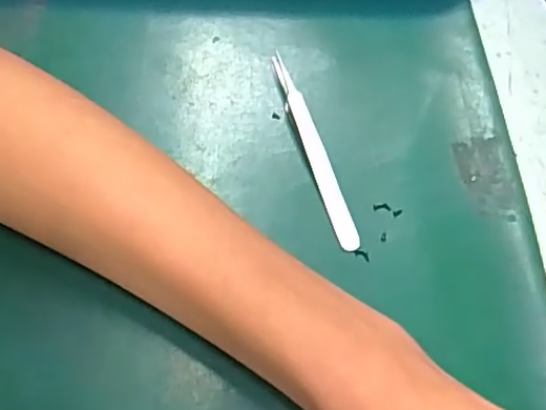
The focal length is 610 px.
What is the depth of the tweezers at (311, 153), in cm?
30.4
